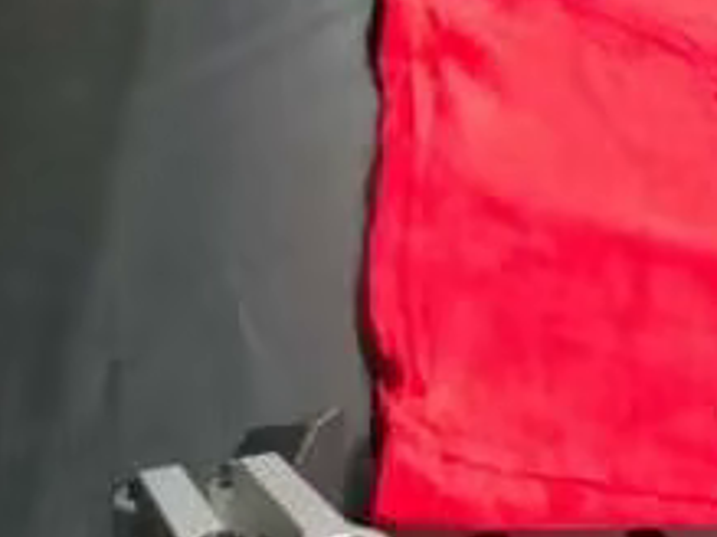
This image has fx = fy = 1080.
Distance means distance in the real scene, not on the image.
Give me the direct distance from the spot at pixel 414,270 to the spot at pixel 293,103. 95 millimetres
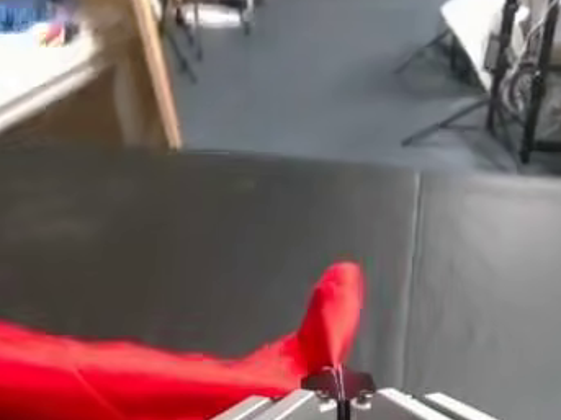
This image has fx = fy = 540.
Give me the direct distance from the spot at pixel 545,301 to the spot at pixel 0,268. 427 millimetres
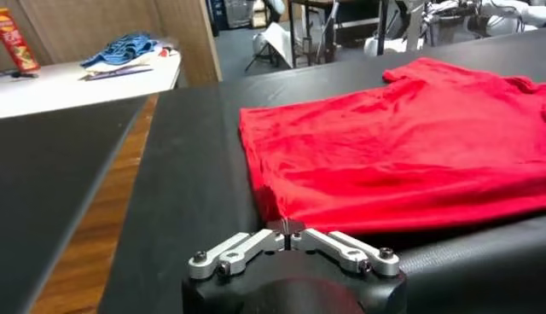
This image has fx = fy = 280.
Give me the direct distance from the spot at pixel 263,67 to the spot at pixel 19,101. 2879 millimetres
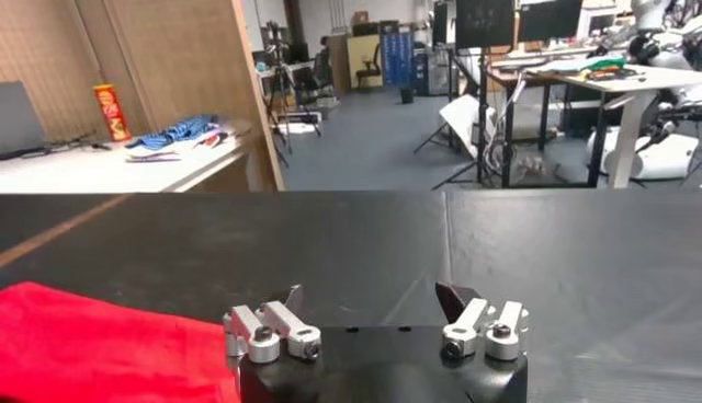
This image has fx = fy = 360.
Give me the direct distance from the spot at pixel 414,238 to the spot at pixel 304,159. 3279 millimetres
